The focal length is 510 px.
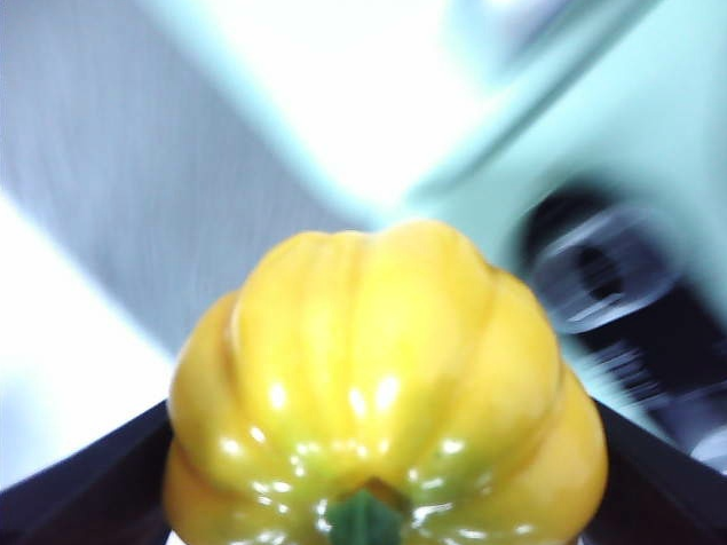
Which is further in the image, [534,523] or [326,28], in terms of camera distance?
[326,28]

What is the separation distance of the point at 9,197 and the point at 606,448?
304 millimetres

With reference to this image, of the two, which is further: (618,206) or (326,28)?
(326,28)

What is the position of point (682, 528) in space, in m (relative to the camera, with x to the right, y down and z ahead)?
(0.045, 0.036, 0.072)

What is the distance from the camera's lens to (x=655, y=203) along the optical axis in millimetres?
171

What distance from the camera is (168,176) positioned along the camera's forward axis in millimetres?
257

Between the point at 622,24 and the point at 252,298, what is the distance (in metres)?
0.146

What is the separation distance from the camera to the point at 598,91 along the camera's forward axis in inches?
6.46

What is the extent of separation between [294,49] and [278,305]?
0.158 meters

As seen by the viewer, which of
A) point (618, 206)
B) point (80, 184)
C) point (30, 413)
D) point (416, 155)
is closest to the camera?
point (618, 206)

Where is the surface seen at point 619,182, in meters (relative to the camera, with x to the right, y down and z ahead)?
(0.085, -0.030, 0.170)

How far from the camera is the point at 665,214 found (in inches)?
6.74

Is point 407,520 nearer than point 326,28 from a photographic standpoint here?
Yes

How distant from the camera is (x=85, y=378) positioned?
0.296 m

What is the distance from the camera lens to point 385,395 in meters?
0.073

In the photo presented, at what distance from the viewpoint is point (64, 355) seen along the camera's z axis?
295mm

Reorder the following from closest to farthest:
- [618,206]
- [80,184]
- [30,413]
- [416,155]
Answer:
[618,206] → [416,155] → [80,184] → [30,413]

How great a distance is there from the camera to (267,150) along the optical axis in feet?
0.804

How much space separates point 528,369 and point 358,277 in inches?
1.19

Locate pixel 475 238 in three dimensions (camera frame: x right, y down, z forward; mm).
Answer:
(40, -12, 183)

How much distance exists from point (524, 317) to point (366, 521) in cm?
4.1

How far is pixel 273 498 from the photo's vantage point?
3.00 inches
